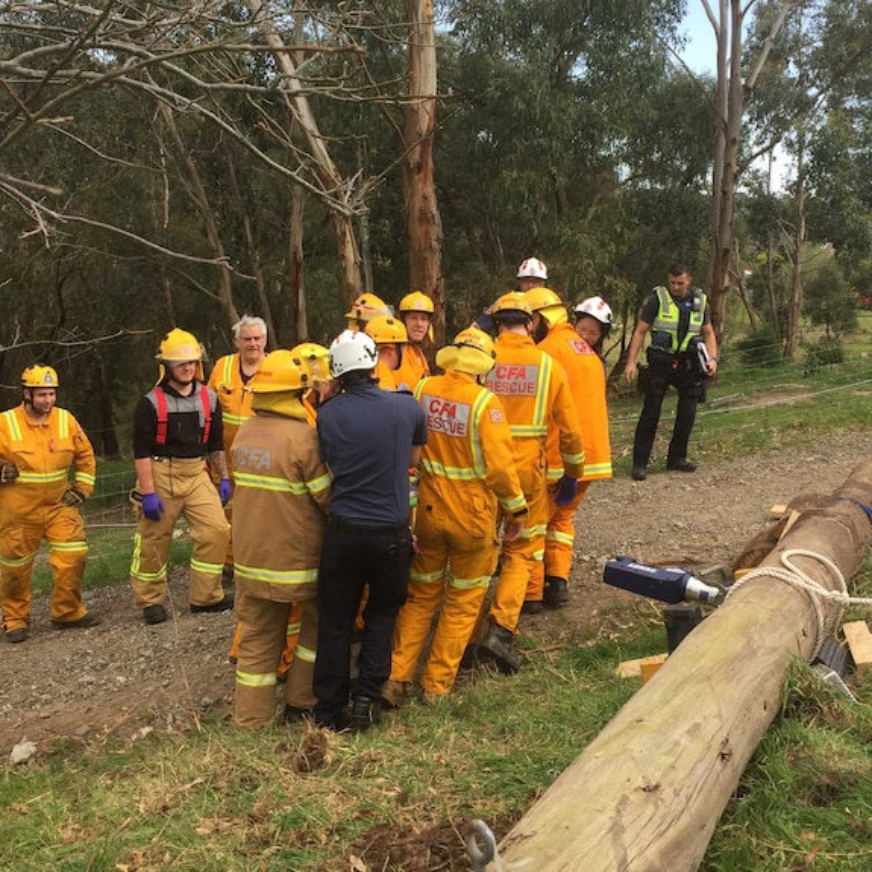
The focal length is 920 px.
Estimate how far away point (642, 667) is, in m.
4.188
